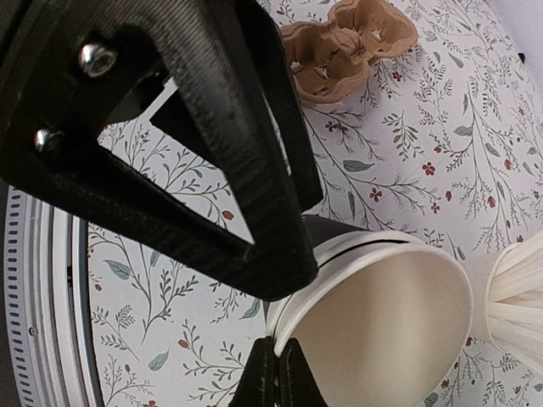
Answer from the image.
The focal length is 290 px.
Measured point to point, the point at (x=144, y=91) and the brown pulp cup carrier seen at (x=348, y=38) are 27.0 cm apart.
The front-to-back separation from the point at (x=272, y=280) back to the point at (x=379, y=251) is 2.3 cm.
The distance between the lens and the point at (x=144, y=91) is 9.2 cm.
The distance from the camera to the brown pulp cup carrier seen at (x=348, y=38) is 28.0 cm.
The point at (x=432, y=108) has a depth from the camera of 31.7 cm.
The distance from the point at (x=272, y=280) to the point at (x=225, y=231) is 1.5 cm.
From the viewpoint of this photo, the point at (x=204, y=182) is 27.9 cm away.
